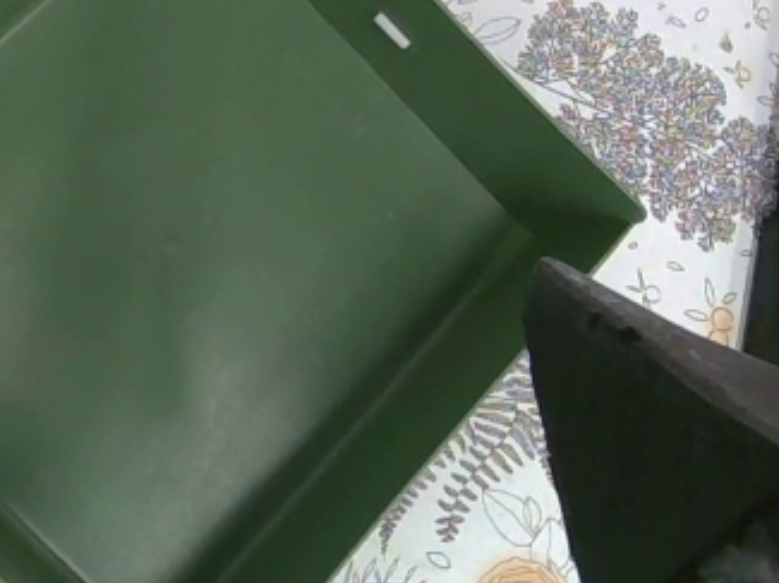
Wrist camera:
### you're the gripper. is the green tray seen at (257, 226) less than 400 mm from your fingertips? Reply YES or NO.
YES

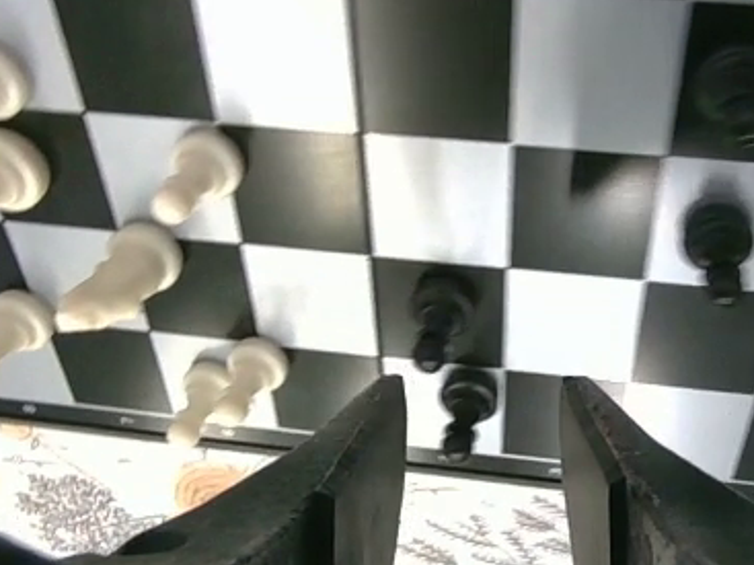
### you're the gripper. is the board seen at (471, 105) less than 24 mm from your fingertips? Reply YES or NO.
NO

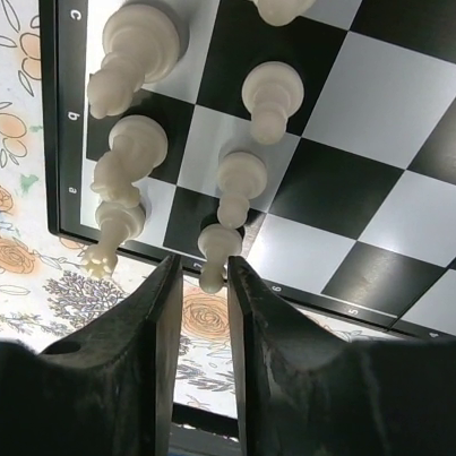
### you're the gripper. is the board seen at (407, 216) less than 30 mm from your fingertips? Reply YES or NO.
NO

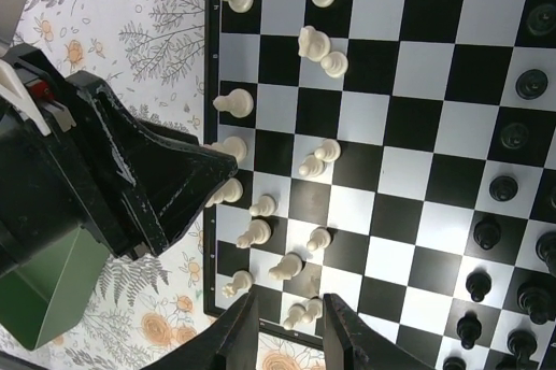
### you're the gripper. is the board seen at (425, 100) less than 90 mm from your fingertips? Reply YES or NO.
NO

